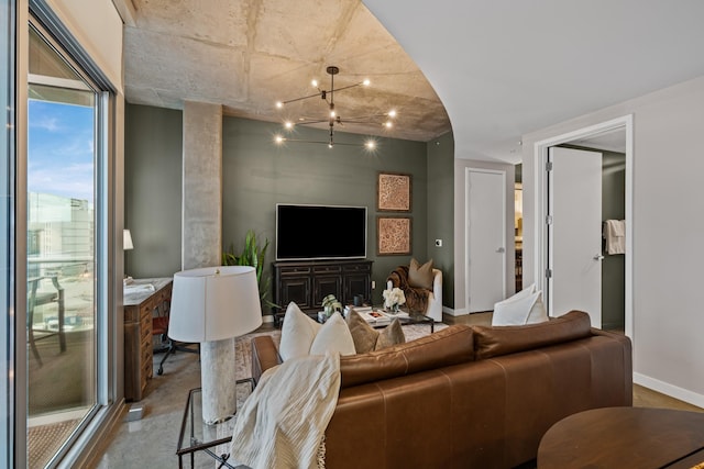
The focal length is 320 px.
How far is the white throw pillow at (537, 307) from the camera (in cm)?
205.7
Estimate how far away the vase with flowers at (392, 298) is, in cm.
361.7
